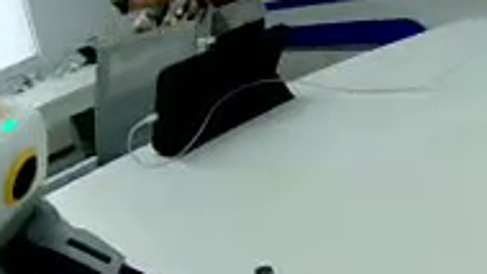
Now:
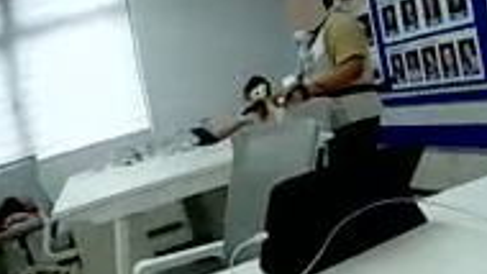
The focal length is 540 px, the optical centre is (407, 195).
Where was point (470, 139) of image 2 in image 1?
[350, 36]
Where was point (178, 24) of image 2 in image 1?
out of view
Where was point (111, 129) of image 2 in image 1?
[1, 59]
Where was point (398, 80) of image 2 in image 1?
out of view
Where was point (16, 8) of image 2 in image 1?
out of view
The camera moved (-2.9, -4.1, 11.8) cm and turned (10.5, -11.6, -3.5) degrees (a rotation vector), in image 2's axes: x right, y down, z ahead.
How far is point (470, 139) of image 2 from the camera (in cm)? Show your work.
In image 1: (350, 36)
Lens distortion: too large to triangulate
Depth by eye: about 342.2 cm
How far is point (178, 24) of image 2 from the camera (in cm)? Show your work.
In image 1: out of view, so can't triangulate
Depth by eye: about 417.9 cm
